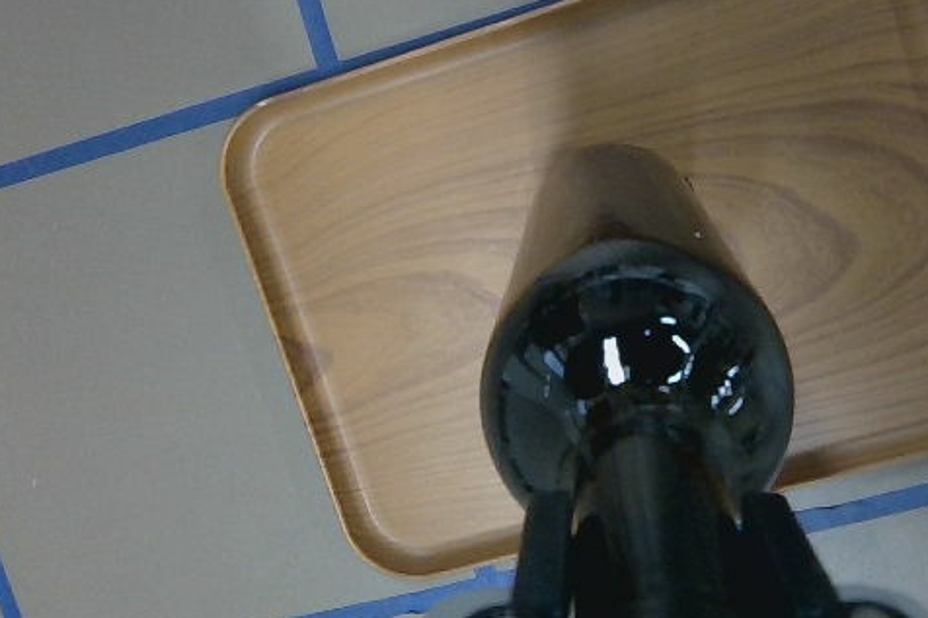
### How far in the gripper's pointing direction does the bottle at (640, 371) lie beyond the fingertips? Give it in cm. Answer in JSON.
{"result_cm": 3}

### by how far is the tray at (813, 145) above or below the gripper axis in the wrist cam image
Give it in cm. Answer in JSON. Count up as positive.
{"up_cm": 7}

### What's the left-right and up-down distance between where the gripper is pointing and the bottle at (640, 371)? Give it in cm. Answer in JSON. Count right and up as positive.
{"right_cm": 0, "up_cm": 2}

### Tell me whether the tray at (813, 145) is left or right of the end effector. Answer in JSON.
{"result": "right"}

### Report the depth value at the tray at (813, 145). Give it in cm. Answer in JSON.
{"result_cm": 37}

